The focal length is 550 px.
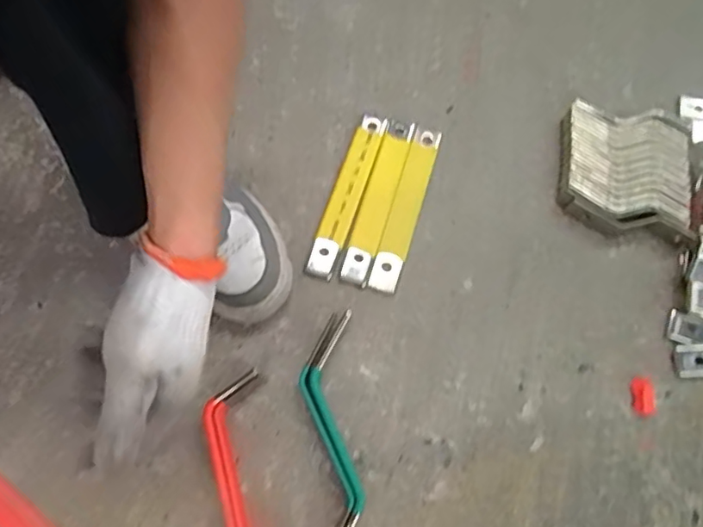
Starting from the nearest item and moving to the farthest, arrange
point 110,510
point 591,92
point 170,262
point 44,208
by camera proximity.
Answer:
point 170,262 < point 110,510 < point 44,208 < point 591,92

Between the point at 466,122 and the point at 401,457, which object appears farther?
the point at 466,122

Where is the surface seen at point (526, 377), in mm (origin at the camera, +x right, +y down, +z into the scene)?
(166, 108, 523)

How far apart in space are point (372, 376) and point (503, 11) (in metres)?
0.436

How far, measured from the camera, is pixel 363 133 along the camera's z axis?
0.582m

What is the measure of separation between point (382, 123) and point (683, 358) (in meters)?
0.377

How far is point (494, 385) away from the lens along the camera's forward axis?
52.3 centimetres

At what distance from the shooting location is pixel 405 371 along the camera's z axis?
1.731ft

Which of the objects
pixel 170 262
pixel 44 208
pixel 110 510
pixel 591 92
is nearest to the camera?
pixel 170 262

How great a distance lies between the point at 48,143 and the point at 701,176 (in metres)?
0.689

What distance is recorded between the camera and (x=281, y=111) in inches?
23.60

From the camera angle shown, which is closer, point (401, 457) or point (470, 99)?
point (401, 457)

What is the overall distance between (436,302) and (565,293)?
0.130 metres

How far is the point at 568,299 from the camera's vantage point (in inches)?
21.58

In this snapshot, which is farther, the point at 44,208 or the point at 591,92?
the point at 591,92

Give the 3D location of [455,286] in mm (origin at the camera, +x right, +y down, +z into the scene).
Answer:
(103, 23, 551)

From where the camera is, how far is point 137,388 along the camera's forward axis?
323mm

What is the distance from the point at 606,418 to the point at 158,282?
1.401 ft

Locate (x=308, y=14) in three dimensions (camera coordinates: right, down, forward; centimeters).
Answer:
(-4.9, -28.8, 63.8)

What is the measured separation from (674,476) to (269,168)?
0.490m

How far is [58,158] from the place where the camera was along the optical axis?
578 millimetres

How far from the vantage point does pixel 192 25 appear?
33.4 centimetres

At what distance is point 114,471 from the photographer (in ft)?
1.620
